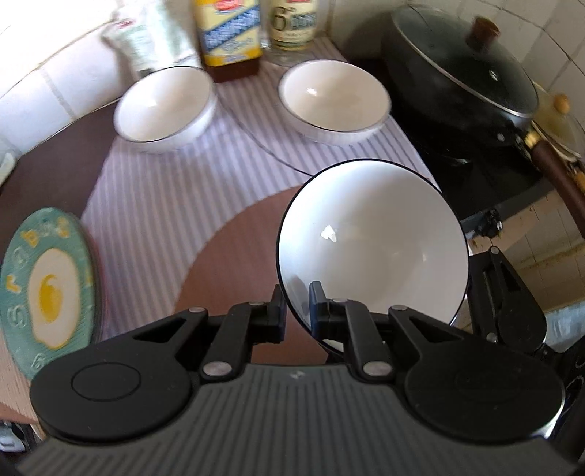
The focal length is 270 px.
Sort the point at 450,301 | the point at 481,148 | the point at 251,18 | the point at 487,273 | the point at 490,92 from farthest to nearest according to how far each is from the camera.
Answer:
the point at 481,148, the point at 251,18, the point at 490,92, the point at 487,273, the point at 450,301

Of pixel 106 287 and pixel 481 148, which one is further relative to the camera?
pixel 481 148

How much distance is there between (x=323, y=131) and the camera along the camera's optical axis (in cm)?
24.3

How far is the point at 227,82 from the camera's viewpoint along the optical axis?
33.8 cm

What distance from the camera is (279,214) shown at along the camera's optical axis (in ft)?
0.918

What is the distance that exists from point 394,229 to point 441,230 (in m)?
0.033

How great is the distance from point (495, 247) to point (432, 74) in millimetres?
201

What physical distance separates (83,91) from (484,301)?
54.4 cm

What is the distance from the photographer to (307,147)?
308 millimetres

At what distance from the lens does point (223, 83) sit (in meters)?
0.337

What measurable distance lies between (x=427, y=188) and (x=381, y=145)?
0.571 ft

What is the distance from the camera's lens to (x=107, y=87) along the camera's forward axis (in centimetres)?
30.6

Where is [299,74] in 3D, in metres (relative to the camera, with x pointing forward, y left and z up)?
(0.277, -0.005, 0.176)

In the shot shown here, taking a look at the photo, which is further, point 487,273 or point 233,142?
point 233,142

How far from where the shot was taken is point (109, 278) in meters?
0.247

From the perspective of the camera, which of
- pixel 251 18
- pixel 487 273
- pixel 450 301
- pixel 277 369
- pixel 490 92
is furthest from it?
pixel 251 18

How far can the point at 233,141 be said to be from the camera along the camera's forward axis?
307 mm

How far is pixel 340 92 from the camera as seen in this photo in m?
0.295

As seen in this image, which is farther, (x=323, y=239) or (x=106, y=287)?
(x=106, y=287)

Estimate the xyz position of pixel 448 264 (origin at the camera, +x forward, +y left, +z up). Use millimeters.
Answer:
(152, -97, -23)

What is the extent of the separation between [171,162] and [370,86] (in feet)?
0.820

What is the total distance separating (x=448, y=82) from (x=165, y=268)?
1.199ft

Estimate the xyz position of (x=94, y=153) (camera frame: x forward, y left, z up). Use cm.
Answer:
(29.9, 28.5, 10.6)
